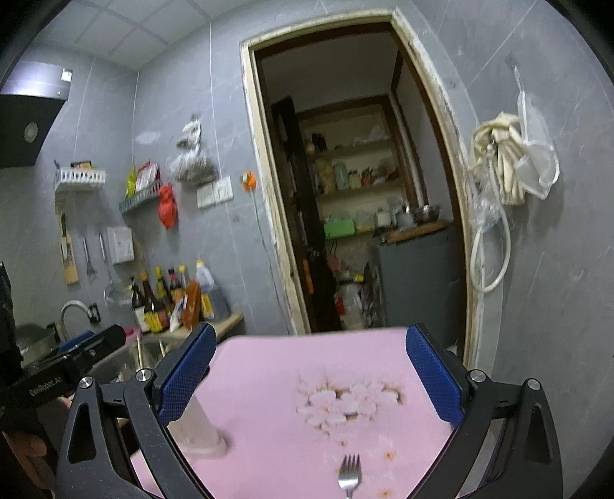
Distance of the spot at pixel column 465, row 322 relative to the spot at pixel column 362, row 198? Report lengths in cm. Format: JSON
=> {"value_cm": 150}
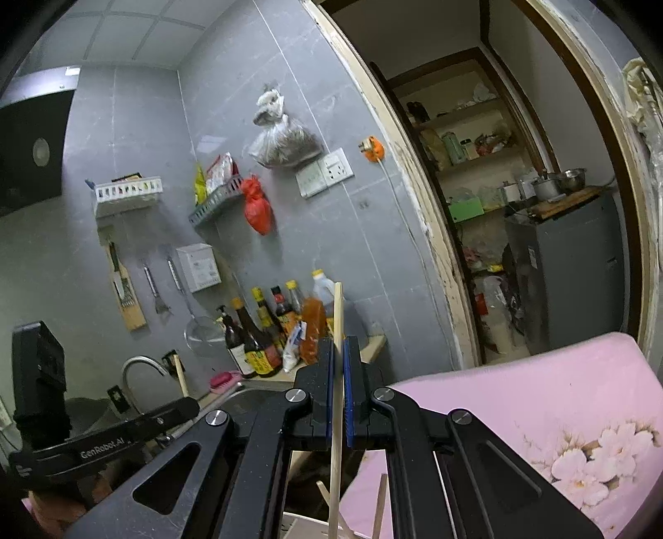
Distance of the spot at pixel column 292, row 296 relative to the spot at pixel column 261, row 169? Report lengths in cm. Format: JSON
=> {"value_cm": 44}
